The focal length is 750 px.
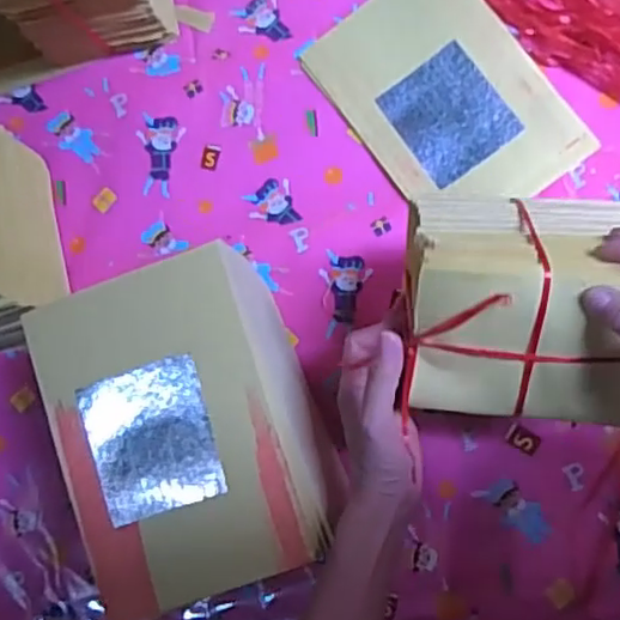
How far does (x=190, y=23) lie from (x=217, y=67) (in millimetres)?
53

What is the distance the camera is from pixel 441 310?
1.536 ft

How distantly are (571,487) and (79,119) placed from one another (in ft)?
1.830

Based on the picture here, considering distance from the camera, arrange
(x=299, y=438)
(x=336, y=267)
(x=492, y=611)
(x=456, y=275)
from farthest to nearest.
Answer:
(x=336, y=267) > (x=492, y=611) > (x=299, y=438) > (x=456, y=275)

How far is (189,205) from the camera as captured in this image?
708mm

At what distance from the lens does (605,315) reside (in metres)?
0.444

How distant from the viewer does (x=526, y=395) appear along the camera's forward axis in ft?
1.628

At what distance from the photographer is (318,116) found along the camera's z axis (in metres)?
0.695

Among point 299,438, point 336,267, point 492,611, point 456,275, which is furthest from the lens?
point 336,267

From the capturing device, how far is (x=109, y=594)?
541 mm

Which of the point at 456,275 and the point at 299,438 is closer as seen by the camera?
the point at 456,275

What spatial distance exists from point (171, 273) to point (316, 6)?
314mm

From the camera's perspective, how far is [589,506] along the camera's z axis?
593 millimetres

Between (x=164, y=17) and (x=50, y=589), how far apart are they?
52.5cm

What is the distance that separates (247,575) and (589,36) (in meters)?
0.516

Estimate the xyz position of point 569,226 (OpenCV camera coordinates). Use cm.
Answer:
(17.6, -5.6, 49.7)

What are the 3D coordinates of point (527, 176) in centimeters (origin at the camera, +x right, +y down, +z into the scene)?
(19.1, -11.5, 64.5)

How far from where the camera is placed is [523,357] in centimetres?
48.1

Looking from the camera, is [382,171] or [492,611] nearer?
[492,611]

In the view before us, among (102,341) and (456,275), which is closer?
(456,275)

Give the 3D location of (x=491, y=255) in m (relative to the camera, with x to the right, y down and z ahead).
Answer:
(0.115, -0.034, 0.464)

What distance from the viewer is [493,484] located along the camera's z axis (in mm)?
616

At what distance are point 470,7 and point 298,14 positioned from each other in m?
0.160
